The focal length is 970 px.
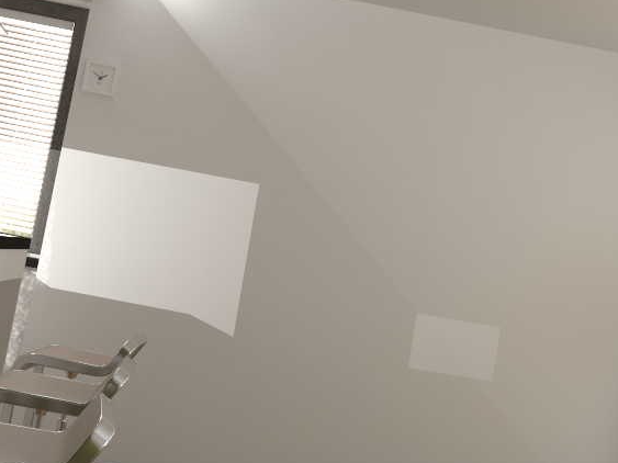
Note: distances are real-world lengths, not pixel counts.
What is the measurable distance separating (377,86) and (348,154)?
0.41 m

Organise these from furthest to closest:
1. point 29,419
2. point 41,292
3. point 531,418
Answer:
1. point 531,418
2. point 41,292
3. point 29,419

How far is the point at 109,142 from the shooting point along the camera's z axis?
17.1 ft

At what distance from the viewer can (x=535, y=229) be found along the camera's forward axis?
5512 millimetres

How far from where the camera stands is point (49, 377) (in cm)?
303

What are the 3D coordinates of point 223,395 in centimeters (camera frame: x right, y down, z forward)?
(-46, 89, 527)

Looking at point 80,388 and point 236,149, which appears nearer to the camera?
point 80,388

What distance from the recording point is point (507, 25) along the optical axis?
5.42m

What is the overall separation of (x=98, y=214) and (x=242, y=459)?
5.02 feet

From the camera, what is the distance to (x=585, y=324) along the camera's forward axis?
218 inches

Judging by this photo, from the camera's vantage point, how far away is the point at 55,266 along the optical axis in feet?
16.9

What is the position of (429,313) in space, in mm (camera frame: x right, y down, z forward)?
(651, 444, 5423)

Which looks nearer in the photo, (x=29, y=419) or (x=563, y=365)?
(x=29, y=419)

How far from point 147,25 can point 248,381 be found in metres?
2.02

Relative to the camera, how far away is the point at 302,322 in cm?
533

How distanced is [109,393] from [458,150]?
3.21m

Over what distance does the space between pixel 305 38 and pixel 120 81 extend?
105 centimetres

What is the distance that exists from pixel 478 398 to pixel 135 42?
2697 mm

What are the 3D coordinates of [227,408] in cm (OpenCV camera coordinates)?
(-44, 96, 527)

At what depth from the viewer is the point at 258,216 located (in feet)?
17.4

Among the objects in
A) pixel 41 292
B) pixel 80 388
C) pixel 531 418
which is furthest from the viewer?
pixel 531 418

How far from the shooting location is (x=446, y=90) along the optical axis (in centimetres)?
546

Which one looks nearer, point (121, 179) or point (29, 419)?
point (29, 419)
